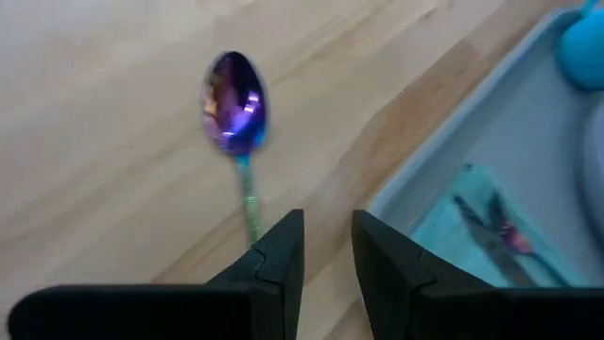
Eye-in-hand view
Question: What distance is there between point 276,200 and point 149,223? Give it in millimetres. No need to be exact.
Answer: 79

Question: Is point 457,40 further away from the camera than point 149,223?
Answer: Yes.

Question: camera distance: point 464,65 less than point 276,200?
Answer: No.

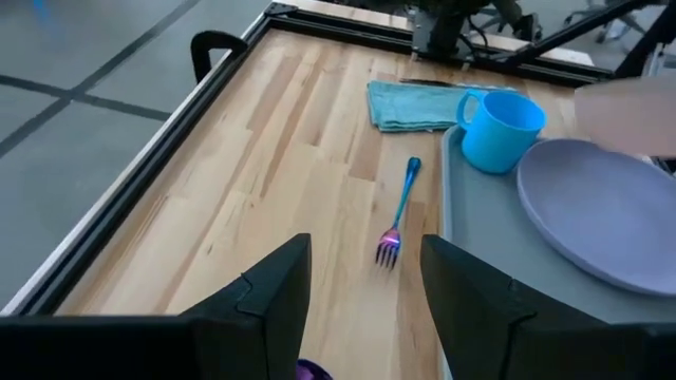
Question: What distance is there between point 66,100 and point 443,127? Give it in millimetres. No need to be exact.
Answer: 2040

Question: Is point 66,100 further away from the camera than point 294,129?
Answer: Yes.

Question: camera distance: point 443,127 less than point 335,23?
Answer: Yes.

